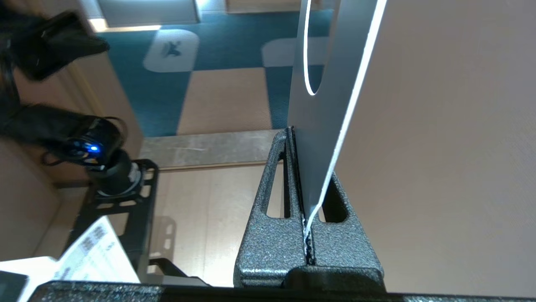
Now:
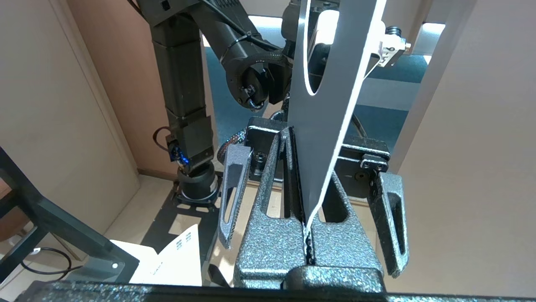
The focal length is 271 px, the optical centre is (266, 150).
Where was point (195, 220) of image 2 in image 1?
[122, 217]
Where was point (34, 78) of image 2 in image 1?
out of view
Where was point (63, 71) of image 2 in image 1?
out of view
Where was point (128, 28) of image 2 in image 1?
out of view
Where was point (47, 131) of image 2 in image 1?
out of view
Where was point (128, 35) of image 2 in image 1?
out of view
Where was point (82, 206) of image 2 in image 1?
out of view
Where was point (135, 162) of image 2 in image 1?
[47, 176]
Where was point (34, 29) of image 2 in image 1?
out of view
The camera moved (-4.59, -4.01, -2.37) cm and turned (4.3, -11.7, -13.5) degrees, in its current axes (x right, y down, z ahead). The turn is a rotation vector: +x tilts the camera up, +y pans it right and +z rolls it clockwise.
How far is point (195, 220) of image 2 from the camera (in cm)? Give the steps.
Match in image 1: (122, 217)
Lens distortion: small
Without the rotation = (122, 217) rotated by (-4.3, 11.7, 13.5) degrees = (172, 205)
Parallax in x = 172 - 195 = -23 px
Pixels from centre = 172 - 266 = -94 px
Depth = (focal length × move right - pixels from centre × move ahead) / parallax = (271 × (-4.59) - (-94) × (-2.37)) / (-23) = (-1243.89 - 222.78) / (-23) = -1466.67 / (-23) = 63.8 cm
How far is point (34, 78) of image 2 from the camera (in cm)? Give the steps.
Match in image 1: out of view, so can't triangulate
Depth by eye ≈ 81.2 cm
